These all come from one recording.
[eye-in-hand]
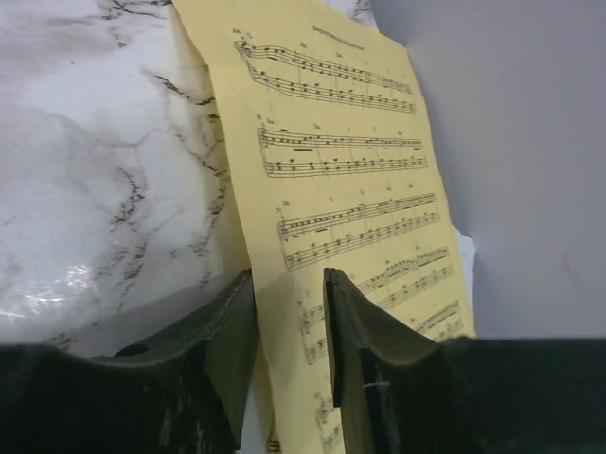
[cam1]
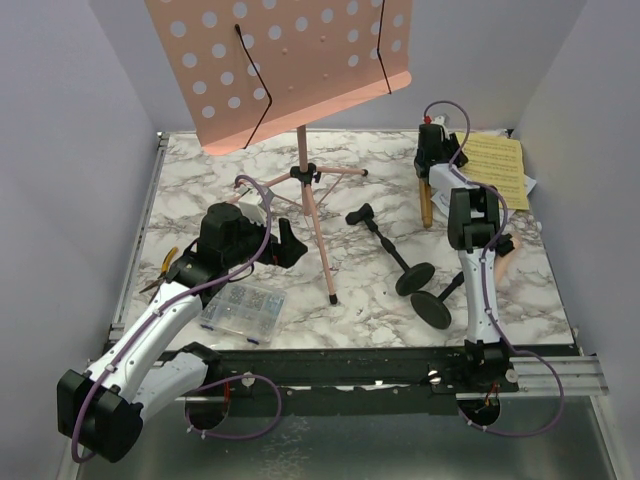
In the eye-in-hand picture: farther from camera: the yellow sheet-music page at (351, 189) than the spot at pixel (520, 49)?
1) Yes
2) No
2
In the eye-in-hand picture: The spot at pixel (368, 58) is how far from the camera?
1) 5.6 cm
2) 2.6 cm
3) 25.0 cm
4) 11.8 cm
3
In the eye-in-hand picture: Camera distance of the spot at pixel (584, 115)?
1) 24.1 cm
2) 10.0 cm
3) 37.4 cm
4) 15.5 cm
1
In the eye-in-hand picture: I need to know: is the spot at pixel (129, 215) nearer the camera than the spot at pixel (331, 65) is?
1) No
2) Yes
2
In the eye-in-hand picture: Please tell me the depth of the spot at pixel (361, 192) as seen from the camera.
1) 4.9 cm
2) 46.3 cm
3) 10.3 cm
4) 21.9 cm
4
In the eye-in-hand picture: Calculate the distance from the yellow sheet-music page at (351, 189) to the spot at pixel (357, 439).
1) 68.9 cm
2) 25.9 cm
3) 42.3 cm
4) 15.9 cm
4
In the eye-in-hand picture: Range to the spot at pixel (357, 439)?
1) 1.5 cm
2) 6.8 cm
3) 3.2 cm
2
